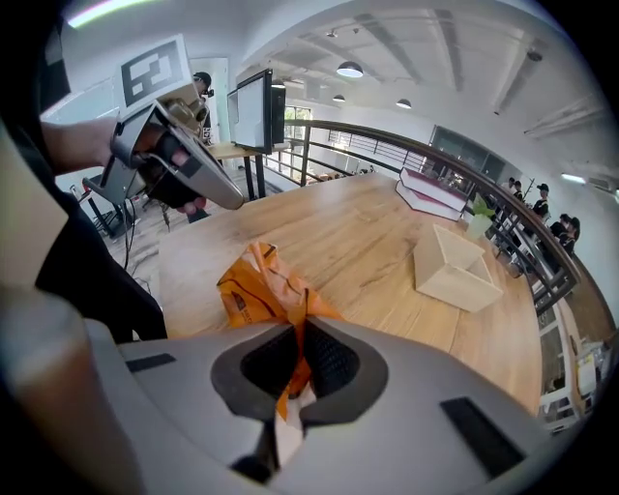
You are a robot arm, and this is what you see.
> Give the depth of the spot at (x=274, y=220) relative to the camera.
329 mm
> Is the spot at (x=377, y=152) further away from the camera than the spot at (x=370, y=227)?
Yes
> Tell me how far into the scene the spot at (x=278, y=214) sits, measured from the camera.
349 mm
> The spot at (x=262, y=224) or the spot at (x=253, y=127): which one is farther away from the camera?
The spot at (x=253, y=127)
